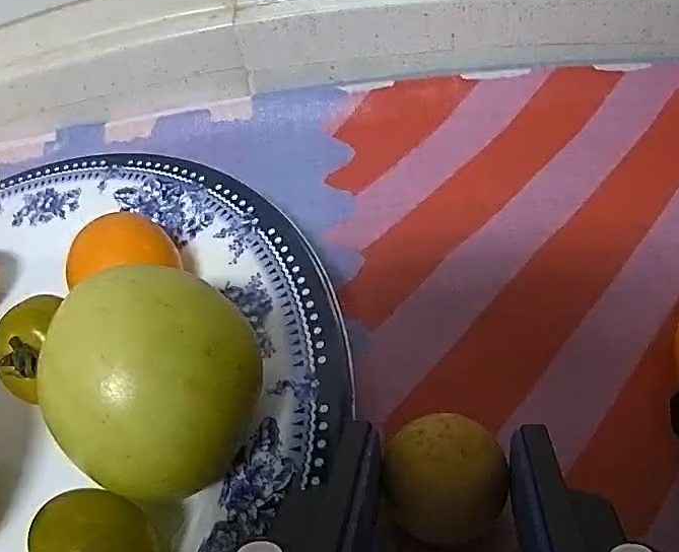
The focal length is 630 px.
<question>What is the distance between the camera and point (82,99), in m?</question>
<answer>Somewhere near 0.231 metres.</answer>
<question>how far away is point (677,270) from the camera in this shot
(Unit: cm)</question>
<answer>Approximately 16.1 centimetres.</answer>
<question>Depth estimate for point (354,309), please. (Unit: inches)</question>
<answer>I'd estimate 6.6 inches.</answer>
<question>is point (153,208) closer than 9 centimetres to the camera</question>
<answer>no</answer>
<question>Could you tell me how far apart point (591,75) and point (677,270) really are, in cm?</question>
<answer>approx 9.5 centimetres</answer>
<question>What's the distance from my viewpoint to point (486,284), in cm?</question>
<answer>The camera is 16.8 centimetres from point (486,284).</answer>
